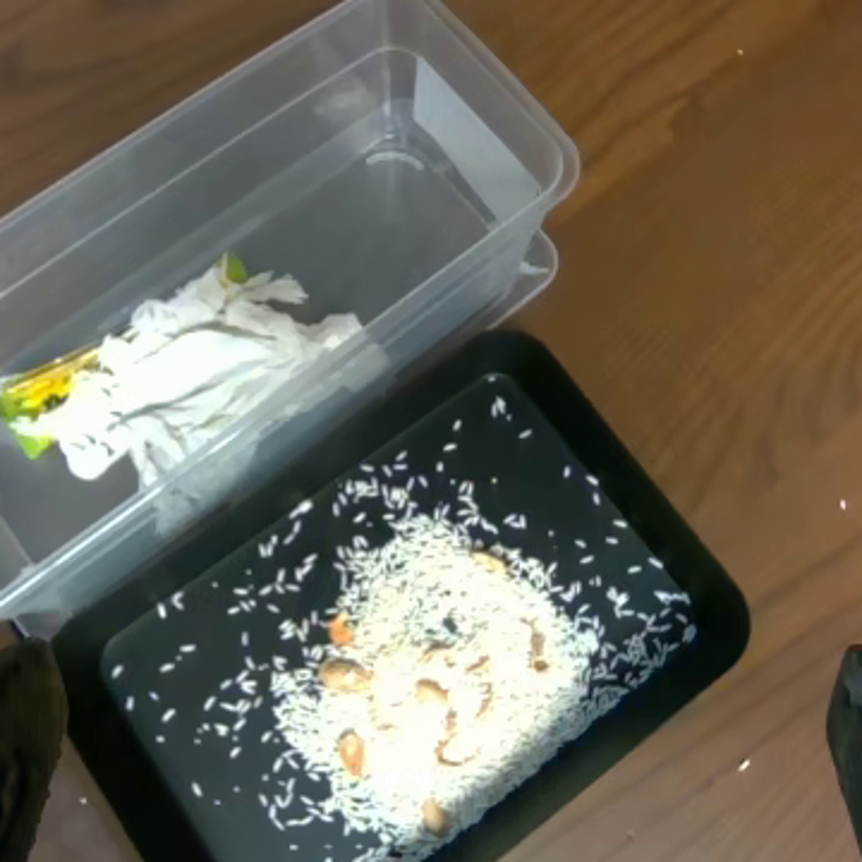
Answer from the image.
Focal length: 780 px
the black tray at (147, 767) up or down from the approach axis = Down.
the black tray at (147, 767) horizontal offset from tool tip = Left 13.5cm.
